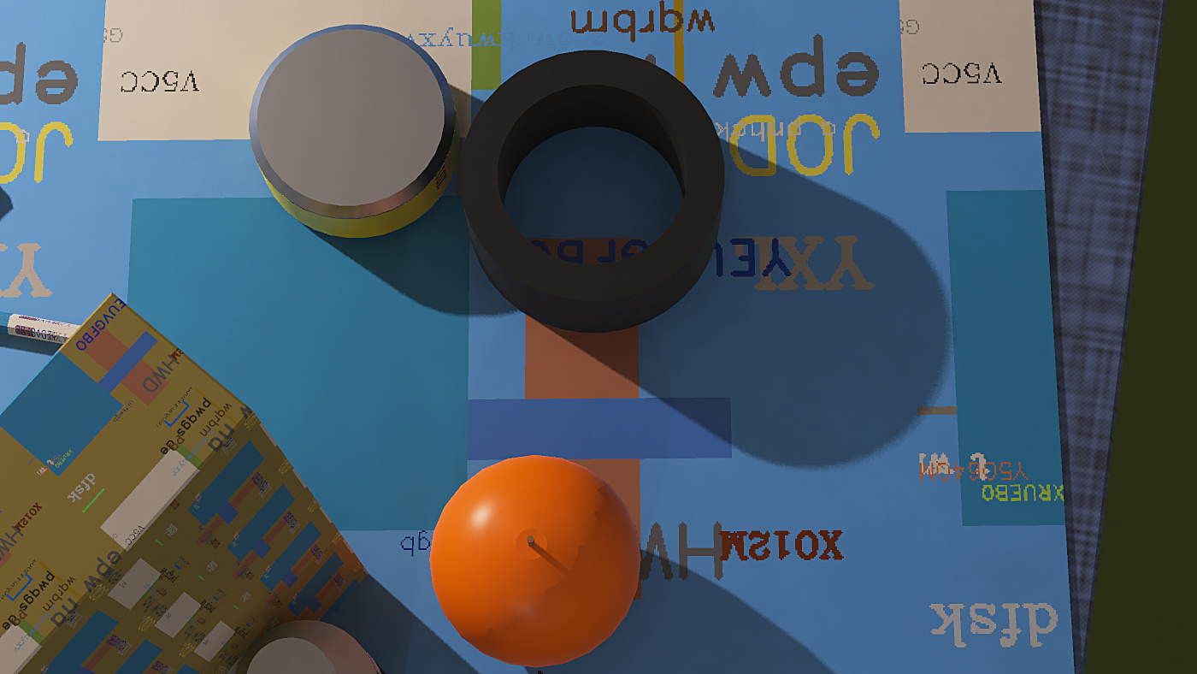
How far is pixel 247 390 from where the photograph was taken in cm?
91.4

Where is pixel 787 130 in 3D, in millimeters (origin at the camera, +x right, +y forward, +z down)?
(80, 941, -88)

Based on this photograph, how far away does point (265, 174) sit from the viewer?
90.5cm

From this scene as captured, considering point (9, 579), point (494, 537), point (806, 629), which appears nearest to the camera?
point (9, 579)

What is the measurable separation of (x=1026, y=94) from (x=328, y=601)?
1.189ft

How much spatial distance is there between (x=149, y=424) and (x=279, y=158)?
30.3 centimetres

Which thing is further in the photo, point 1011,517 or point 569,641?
point 1011,517

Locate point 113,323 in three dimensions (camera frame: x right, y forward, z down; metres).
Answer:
(-0.137, 0.625, -0.004)

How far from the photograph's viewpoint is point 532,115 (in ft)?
2.965

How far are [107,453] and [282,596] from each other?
0.631ft

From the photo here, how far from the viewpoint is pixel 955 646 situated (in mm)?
883

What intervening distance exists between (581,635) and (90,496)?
0.266 m

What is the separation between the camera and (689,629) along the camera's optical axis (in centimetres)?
88.6

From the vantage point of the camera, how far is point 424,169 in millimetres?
902

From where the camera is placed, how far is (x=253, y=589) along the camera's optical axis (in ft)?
2.474

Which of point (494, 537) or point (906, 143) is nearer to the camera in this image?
point (494, 537)

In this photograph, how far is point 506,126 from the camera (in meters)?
0.892
